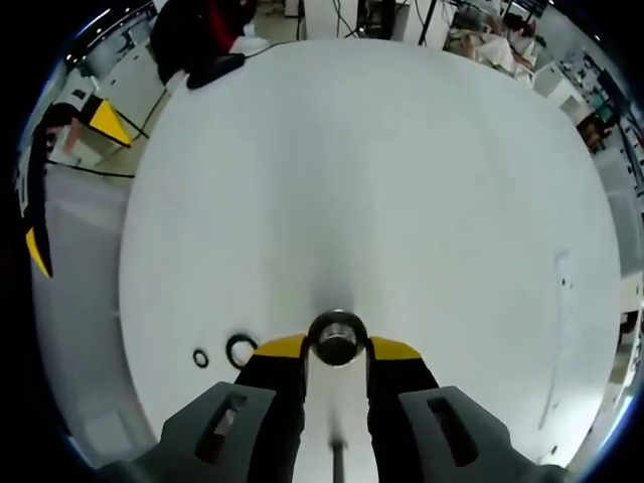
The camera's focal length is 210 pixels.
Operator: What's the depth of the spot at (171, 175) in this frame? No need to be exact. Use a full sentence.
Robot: The spot at (171, 175) has a depth from the camera of 8 inches.
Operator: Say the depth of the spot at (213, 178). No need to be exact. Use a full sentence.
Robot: In this image, the depth of the spot at (213, 178) is roughly 7 inches.
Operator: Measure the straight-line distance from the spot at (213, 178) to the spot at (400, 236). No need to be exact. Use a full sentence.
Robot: The spot at (400, 236) lies at a distance from the spot at (213, 178) of about 7 inches.
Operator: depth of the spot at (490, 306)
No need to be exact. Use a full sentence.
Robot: The estimated depth of the spot at (490, 306) from the camera is 6 inches.
